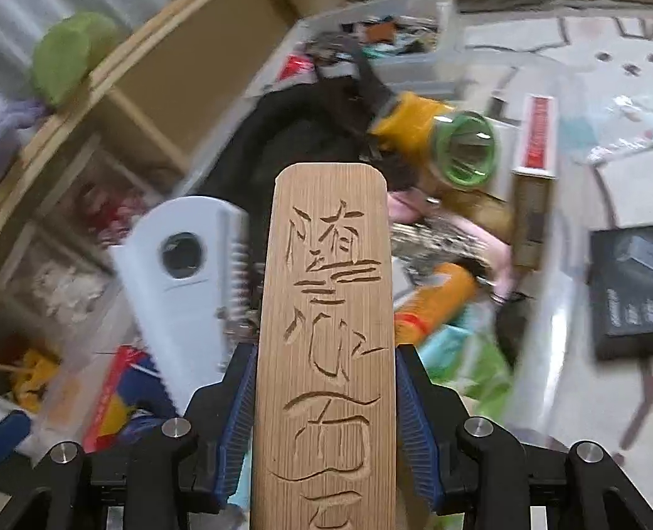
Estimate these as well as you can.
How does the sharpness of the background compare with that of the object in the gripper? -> The background is blurry, while the held object is in fairly sharp focus.
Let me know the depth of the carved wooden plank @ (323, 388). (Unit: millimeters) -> 109 mm
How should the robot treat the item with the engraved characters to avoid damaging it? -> Keep a firm but gentle grip on its sides so the engraved face isn't scratched.
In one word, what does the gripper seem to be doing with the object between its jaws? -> Holding
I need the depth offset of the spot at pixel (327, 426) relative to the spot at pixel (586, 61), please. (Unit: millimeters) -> -318 mm
